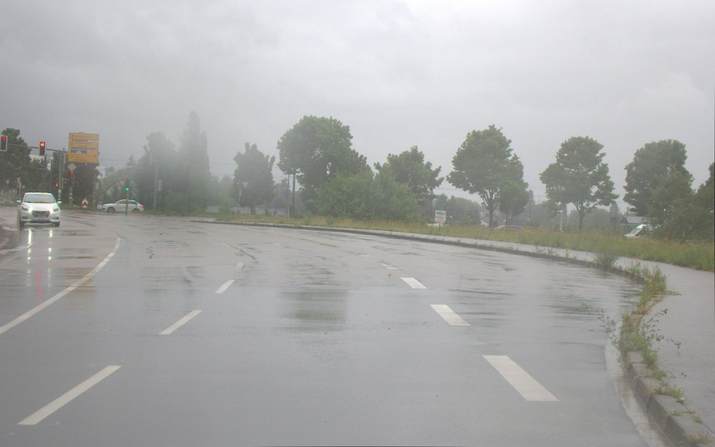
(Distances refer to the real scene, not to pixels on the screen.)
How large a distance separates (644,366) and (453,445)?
384 cm

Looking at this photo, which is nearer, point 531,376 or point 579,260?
point 531,376

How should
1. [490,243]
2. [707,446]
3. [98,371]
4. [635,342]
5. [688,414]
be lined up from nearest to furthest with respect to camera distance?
[707,446]
[688,414]
[98,371]
[635,342]
[490,243]

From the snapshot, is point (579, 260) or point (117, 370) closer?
point (117, 370)

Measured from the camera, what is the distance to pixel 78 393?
9.83 meters

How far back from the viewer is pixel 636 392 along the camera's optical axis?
1041 cm

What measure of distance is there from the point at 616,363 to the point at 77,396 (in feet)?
18.0

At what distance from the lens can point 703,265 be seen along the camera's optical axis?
32624mm

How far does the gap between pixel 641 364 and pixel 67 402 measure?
507cm

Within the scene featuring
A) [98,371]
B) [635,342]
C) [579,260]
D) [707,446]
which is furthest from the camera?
[579,260]

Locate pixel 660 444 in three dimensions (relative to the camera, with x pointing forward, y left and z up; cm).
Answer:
(920, -220, -162)

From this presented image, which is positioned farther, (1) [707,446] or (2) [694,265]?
(2) [694,265]

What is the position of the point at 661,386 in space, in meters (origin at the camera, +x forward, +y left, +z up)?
(9.50, -2.28, -1.24)

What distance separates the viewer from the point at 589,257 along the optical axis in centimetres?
3741

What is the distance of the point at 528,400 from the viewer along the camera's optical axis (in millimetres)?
9818

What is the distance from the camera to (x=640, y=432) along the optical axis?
8.64 metres

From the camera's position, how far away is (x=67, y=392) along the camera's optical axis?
31.5 feet

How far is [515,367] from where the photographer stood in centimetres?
1192

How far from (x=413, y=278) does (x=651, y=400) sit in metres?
14.3

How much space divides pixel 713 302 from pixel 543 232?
29571 mm

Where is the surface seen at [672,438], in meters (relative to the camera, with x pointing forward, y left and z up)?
(8.33, -2.07, -1.42)

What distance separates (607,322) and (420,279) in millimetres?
11264

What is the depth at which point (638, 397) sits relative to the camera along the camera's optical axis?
33.3 feet
